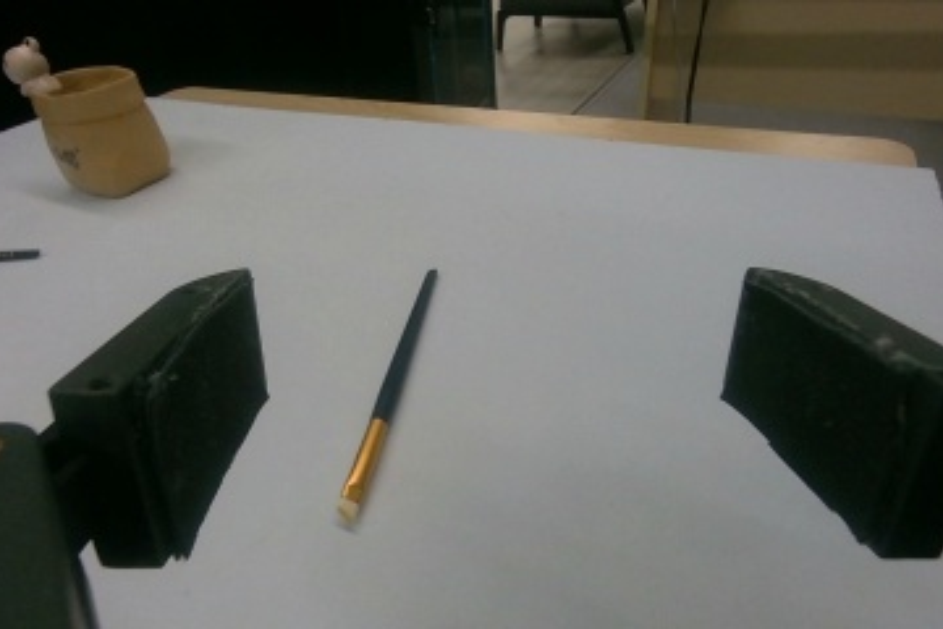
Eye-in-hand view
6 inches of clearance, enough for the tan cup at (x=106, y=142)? yes
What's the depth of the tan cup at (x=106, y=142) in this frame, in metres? 0.403 metres
